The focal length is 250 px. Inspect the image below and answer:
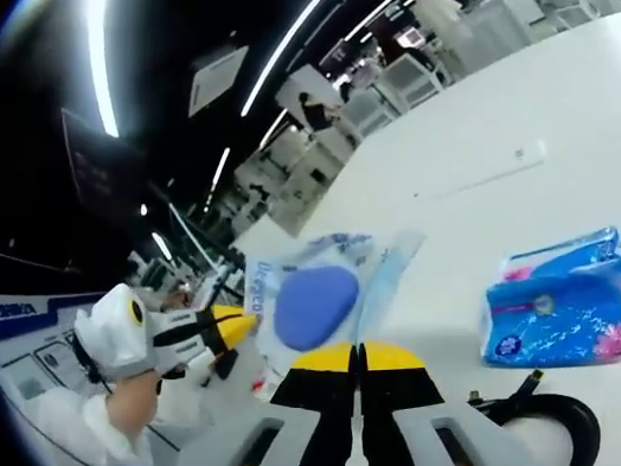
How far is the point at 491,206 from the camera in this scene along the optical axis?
9.68 inches

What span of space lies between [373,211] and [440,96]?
54.5 centimetres

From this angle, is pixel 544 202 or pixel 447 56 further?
pixel 447 56

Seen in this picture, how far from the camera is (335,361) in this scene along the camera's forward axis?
0.087 m

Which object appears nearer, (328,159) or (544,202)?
(544,202)

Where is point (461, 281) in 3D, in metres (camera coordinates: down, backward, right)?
(0.052, -0.224, 0.156)

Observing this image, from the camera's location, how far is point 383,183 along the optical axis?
1.888 ft

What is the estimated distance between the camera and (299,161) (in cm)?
456.9

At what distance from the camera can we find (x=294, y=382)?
0.244ft

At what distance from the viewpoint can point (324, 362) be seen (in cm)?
8.6

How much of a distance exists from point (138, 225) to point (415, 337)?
4737mm

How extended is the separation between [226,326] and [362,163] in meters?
0.747

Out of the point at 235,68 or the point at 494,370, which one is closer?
the point at 494,370

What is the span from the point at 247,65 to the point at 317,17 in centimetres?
170.6

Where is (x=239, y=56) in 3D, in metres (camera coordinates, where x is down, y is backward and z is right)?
(-2.418, -2.771, -1.092)

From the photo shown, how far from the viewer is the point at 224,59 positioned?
100.47 inches

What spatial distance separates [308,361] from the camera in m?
0.088
